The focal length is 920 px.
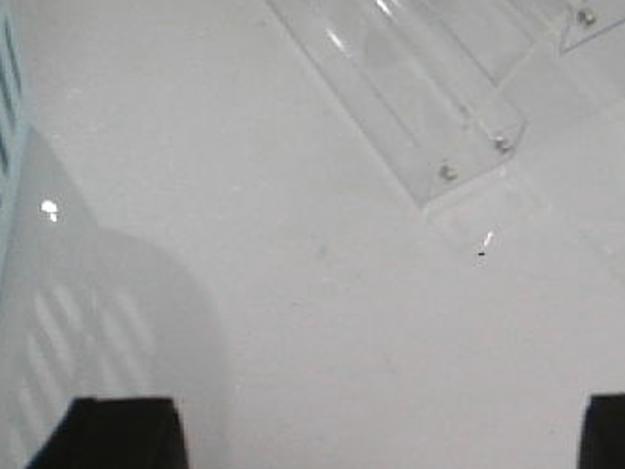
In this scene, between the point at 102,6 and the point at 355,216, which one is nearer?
the point at 355,216

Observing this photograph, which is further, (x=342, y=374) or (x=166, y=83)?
(x=166, y=83)

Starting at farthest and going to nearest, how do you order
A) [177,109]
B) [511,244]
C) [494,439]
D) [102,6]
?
[102,6]
[177,109]
[511,244]
[494,439]

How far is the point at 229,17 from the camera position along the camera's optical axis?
47.2 centimetres

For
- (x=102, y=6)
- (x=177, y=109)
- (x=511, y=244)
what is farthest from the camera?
(x=102, y=6)

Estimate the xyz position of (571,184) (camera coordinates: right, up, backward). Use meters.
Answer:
(0.121, 0.023, -0.426)

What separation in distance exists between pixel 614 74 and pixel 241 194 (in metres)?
0.201

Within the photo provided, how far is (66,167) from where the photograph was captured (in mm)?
423

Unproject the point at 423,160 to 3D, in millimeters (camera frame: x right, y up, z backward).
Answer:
(52, 35, -432)

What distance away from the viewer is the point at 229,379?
37.4cm

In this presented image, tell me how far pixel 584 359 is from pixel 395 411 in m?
0.084

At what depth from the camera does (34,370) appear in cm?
37.4

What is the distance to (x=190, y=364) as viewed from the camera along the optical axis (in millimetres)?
377

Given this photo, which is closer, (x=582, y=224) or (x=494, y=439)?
(x=494, y=439)

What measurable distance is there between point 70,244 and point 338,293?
0.383ft

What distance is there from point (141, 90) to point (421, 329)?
0.177 metres

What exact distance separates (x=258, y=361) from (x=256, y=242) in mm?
55

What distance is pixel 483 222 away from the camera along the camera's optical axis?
1.362ft

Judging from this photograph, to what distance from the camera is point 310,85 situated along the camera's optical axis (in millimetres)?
452

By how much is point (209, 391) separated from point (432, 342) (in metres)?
0.094

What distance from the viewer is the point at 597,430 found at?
103 mm

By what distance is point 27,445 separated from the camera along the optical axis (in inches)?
14.13

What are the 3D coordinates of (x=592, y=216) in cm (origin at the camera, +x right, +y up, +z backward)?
(12.8, 0.8, -41.8)
